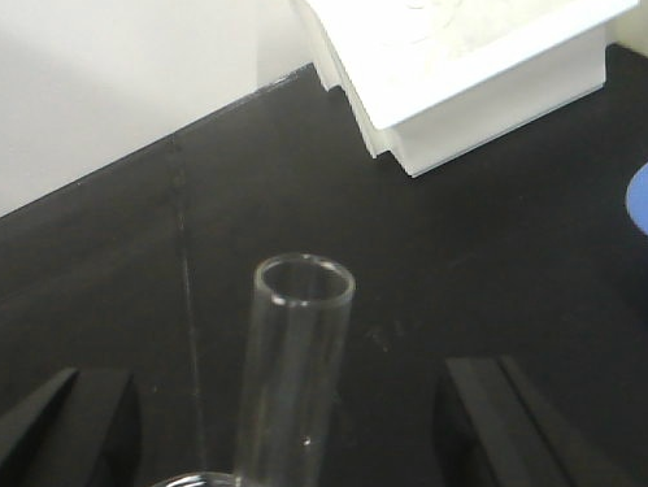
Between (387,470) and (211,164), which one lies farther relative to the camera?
(211,164)

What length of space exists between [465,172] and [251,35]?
29.0 cm

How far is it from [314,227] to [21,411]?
1.076 ft

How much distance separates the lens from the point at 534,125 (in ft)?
1.317

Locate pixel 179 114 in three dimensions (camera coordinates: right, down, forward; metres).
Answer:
(-0.139, -0.124, 0.614)

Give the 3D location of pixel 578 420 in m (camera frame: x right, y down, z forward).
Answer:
(0.095, 0.066, 0.247)

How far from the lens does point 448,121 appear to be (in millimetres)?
371

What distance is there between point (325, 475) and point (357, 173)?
0.228 metres

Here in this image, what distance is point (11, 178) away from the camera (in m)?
0.610

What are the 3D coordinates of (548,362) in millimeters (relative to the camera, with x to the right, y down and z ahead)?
(92, 49, 271)

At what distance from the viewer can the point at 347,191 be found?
16.97 inches

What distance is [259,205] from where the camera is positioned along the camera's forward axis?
466 millimetres

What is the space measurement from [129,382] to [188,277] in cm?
33.3

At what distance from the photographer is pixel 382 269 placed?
1.166 feet

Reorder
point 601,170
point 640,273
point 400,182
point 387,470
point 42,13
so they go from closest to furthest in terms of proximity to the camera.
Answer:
point 387,470
point 640,273
point 601,170
point 400,182
point 42,13

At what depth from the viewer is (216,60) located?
1.951 ft

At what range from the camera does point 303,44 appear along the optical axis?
0.605m

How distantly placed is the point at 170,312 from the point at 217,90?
279mm

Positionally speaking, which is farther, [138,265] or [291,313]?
[138,265]

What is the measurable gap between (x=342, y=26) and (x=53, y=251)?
334 mm

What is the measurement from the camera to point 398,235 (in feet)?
1.223

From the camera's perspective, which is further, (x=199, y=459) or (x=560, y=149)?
(x=560, y=149)

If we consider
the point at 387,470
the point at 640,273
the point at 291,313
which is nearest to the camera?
the point at 291,313
